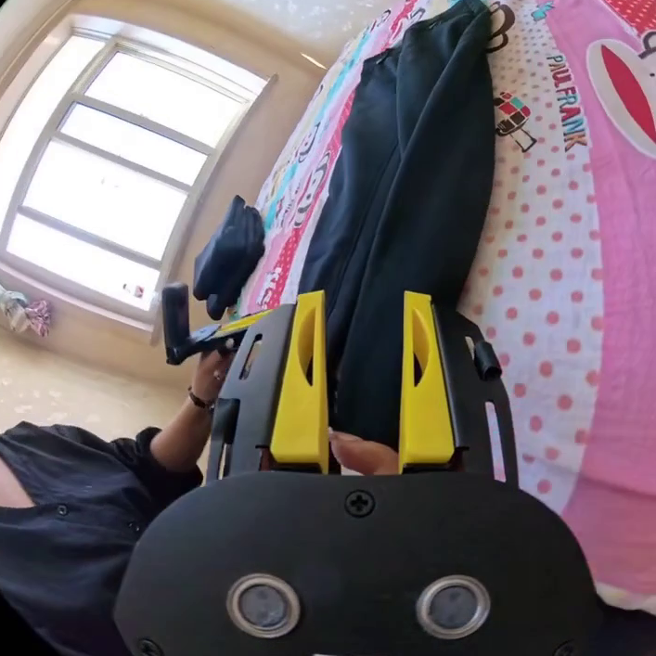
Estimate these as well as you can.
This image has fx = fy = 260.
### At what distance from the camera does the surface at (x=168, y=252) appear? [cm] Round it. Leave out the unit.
133

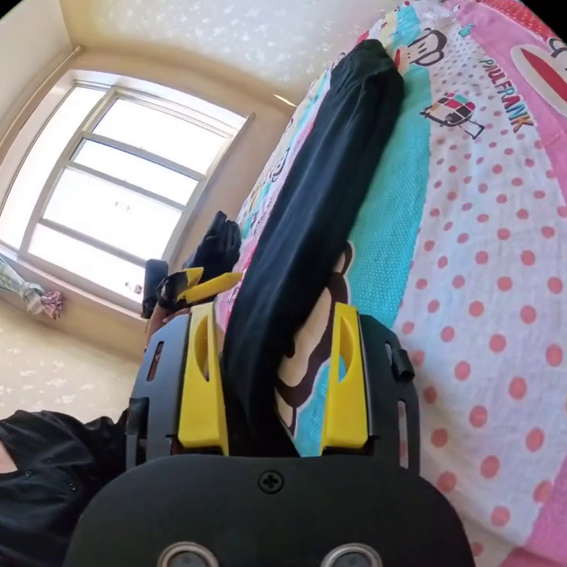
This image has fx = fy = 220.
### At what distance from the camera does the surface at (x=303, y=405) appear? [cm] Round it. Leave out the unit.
15

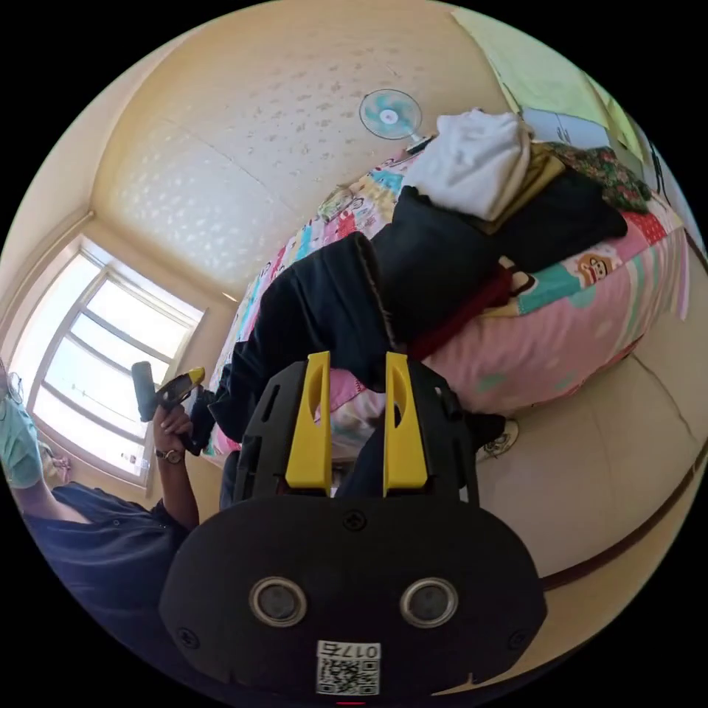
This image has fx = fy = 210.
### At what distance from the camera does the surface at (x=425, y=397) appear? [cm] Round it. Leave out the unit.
9

